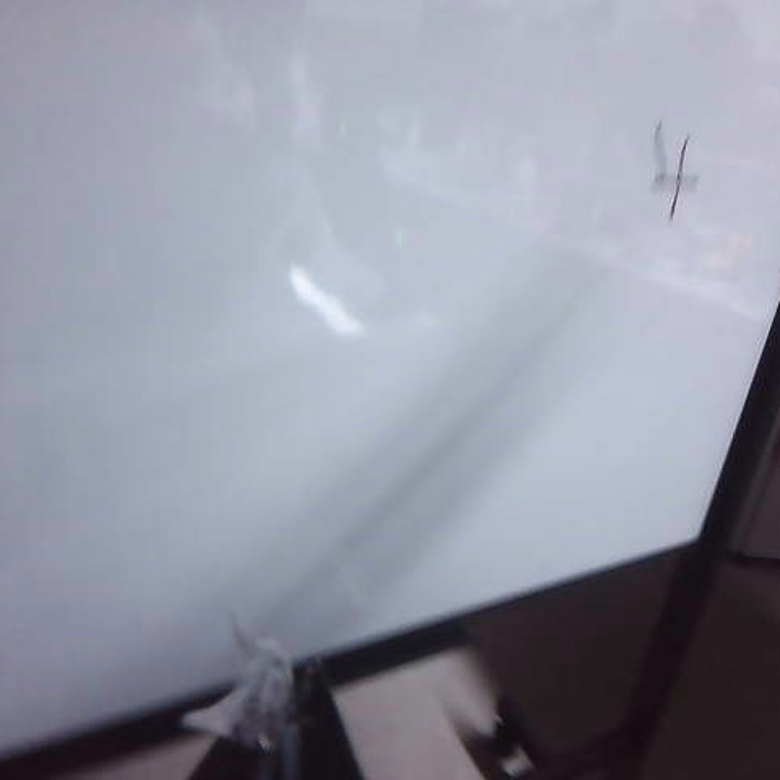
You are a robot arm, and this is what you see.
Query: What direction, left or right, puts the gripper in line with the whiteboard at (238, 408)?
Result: left
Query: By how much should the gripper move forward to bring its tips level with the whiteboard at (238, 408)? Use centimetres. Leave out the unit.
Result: 36.0
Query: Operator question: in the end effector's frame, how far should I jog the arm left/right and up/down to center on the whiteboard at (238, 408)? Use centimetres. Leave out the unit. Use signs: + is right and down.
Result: -7.8, 16.9
